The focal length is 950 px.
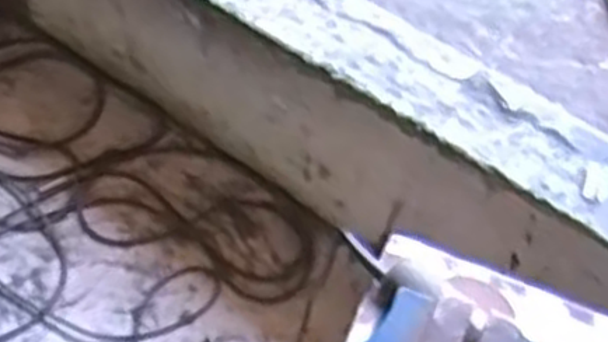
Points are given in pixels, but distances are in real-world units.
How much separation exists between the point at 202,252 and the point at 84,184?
0.24m

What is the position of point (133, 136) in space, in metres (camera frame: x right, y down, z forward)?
(-0.292, -0.059, 1.619)

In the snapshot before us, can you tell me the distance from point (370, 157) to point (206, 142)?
364mm

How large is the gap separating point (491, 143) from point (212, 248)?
52.3cm

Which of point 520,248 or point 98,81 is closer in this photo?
point 520,248

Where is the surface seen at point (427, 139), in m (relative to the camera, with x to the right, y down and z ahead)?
(0.156, -0.040, 1.217)

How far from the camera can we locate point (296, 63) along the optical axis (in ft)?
4.25

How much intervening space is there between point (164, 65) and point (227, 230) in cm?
28.7

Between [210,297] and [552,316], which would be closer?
[552,316]

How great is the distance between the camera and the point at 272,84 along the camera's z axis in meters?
1.36

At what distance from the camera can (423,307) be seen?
63.0 cm

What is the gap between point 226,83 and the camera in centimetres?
145.8

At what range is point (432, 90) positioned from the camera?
1.24 metres

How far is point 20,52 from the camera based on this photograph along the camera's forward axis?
1.69m

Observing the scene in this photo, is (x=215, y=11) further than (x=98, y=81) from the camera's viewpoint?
No

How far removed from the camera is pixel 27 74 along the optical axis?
166.1 centimetres

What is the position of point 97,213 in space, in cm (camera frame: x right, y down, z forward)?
(-33.7, 7.0, 154.0)

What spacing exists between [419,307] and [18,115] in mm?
1163

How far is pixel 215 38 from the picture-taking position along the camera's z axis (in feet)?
4.56

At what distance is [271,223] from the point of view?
60.75 inches

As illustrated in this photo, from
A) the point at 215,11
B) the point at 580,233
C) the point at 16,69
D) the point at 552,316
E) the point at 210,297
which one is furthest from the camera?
the point at 16,69

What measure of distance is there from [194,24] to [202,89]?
0.15 meters

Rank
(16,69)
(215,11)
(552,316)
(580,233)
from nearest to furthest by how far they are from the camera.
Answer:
(552,316) → (580,233) → (215,11) → (16,69)
